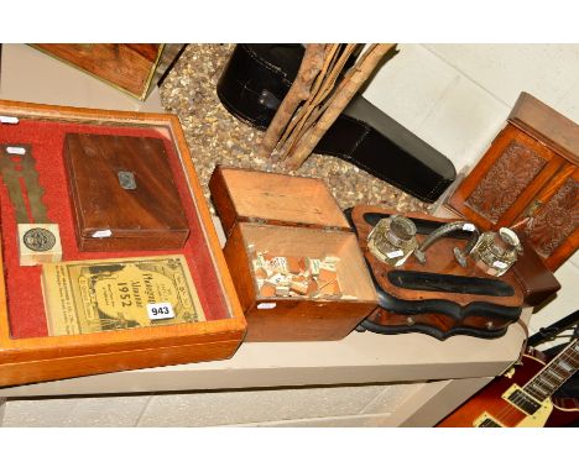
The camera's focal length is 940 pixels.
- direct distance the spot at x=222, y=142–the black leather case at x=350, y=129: 29 centimeters
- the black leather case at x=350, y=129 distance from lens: 203 centimeters
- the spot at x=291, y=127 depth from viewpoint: 193 centimeters
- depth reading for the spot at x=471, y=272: 178 centimeters
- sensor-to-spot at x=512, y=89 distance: 218 centimeters
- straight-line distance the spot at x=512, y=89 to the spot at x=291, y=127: 59 centimeters
